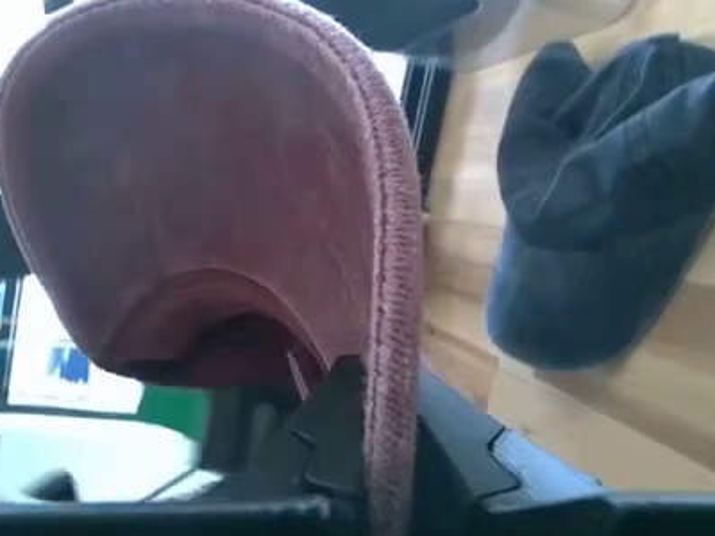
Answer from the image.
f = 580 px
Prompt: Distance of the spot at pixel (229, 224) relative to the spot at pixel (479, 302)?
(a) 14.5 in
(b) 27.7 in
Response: (a)

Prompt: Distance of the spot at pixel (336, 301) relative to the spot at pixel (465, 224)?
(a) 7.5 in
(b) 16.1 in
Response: (b)

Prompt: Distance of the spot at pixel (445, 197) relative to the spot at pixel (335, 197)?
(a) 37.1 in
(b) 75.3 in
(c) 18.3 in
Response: (c)

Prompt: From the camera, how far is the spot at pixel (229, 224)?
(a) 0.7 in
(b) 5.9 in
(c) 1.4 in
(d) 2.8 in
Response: (b)

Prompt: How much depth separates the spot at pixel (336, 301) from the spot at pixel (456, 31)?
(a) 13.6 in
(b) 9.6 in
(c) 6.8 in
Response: (a)

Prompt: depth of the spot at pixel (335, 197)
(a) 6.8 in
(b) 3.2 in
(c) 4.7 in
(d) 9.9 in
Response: (c)

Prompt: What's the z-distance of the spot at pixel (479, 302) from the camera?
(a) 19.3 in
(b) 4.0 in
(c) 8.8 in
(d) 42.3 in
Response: (a)

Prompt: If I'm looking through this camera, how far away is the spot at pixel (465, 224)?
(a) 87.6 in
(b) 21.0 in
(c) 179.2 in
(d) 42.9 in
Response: (b)

